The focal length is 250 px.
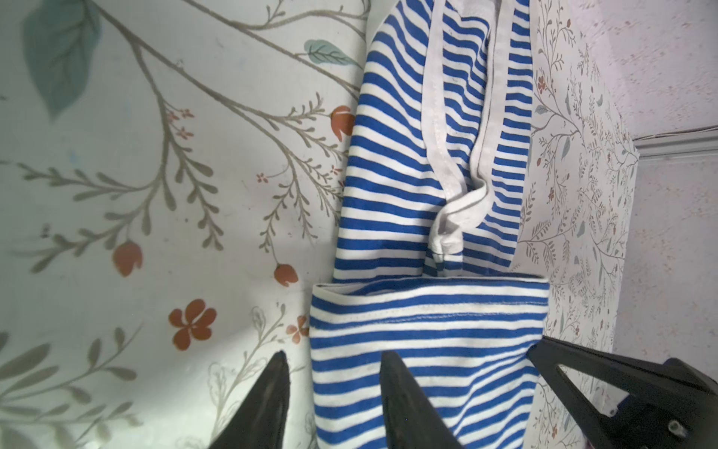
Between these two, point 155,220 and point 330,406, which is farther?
point 330,406

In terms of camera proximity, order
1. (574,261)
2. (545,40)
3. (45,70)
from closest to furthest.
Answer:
(45,70) < (545,40) < (574,261)

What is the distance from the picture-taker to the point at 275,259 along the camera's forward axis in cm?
11.0

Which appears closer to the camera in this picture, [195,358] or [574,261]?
[195,358]

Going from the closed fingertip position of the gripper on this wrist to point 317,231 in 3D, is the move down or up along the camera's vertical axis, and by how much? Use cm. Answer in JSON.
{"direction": "up", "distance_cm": 4.7}

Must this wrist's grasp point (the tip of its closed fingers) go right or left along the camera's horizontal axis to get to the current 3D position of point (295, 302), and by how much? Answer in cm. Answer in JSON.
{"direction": "left", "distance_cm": 2.0}

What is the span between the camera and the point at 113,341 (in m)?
0.083

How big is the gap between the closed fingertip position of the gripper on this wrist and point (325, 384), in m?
0.026

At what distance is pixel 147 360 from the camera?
8.8cm

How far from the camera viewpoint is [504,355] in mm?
156

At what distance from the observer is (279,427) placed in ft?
0.267

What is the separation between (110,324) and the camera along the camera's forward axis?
0.083m

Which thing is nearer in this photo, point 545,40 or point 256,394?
point 256,394

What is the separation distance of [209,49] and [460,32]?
155 mm

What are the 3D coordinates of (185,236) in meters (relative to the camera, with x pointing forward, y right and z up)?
(0.093, -0.057, -0.005)

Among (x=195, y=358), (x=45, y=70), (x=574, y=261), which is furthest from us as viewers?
(x=574, y=261)

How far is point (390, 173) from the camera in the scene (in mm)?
133

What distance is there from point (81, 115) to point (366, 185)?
10.5 cm

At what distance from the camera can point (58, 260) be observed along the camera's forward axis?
2.99 inches

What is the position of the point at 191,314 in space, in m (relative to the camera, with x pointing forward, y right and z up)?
(0.094, -0.055, -0.032)

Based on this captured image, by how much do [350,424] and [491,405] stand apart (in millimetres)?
111

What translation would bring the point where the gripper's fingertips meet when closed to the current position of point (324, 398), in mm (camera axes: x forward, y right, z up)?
(18, -6, -23)

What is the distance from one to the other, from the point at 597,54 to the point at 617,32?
0.057 m

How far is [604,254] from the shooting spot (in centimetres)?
37.1

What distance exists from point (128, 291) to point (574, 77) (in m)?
0.423

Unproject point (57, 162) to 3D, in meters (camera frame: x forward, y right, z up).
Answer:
(0.075, -0.084, 0.017)

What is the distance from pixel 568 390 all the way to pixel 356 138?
0.637 ft
